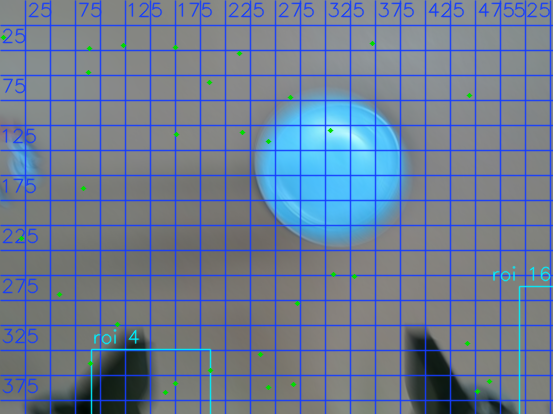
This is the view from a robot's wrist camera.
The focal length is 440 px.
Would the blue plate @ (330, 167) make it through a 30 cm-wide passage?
yes
